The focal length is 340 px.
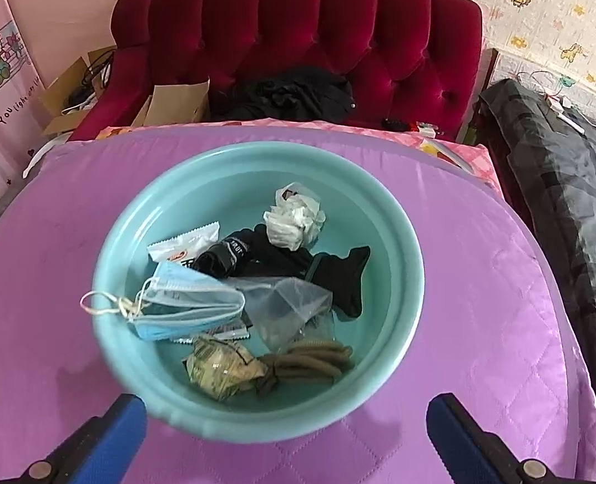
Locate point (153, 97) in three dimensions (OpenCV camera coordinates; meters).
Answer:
(-0.486, -0.519, 1.033)

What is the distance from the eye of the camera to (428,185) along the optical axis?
1.404 ft

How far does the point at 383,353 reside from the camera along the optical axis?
0.717 ft

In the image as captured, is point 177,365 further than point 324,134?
No

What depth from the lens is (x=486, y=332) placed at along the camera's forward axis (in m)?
0.31

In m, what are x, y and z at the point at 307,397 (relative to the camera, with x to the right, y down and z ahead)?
(0.007, 0.112, 0.227)

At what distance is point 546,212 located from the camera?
786mm

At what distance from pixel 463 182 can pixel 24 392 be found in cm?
62.0

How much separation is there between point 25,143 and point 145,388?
5.144 feet

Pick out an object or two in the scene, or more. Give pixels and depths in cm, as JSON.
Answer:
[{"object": "round teal plastic basin", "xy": [405, 269], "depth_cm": 25.8}]

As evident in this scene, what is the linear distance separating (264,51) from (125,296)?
0.98 metres

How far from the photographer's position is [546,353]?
0.29 m

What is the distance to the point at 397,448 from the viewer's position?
252 millimetres

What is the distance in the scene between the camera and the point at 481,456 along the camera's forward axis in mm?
67

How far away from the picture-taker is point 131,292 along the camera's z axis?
0.28 meters

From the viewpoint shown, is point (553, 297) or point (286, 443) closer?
point (286, 443)

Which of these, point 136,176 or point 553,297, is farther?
point 136,176

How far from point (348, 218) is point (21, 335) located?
41.1 centimetres
